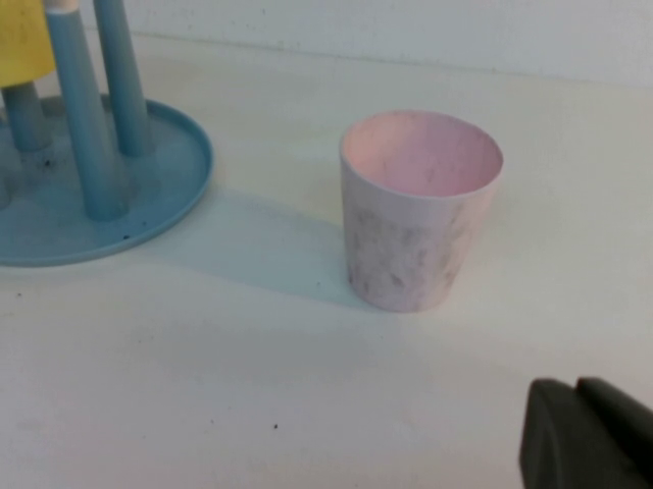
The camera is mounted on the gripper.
### If the yellow cup at pixel <26, 50> is going to bump into the pink cup at pixel <420, 170> by moving sideways, it has to move which way in the picture, left or right?
right

### Suppose the pink cup at pixel <420, 170> gets packed so it sits right over the yellow cup at pixel <26, 50>. In the photo, does the pink cup at pixel <420, 170> move right or left?
left

